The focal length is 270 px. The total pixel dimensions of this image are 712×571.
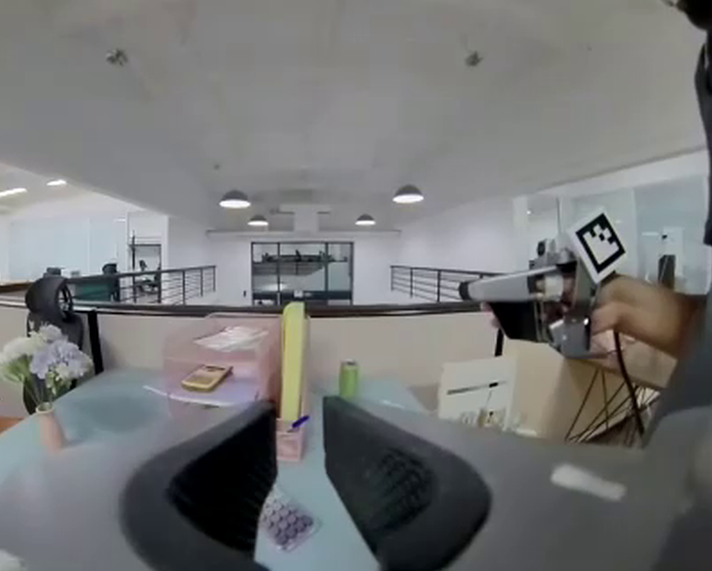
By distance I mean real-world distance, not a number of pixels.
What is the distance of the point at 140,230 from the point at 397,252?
268.96 inches

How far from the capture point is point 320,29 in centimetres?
211.9

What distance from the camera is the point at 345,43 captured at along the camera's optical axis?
2.364 m

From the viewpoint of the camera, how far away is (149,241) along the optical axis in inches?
184.37

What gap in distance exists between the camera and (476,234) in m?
5.345

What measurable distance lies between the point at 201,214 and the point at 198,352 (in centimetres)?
648.1

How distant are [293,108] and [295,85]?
50.0 centimetres

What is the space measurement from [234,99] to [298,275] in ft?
17.818

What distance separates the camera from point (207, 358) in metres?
0.536

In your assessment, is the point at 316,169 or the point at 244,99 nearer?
the point at 244,99

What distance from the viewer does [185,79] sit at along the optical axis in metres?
2.351

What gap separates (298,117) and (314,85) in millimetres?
765

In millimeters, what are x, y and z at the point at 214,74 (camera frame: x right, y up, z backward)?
(-1583, 2588, -2420)

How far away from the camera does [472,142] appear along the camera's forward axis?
4.202m

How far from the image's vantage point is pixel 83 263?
3.719m

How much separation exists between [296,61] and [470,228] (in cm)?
441.7

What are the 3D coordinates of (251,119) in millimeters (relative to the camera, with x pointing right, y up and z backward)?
(-1495, 2577, -3503)

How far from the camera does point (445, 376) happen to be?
3.261 feet

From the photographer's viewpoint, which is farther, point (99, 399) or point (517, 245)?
point (517, 245)

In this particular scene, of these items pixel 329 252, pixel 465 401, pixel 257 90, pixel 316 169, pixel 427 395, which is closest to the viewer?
pixel 465 401

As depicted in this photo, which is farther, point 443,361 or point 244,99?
point 244,99

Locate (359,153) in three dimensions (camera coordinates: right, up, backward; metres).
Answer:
(0.148, 2.567, -5.013)

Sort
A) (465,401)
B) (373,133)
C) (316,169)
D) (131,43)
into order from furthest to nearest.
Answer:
(316,169) → (373,133) → (131,43) → (465,401)
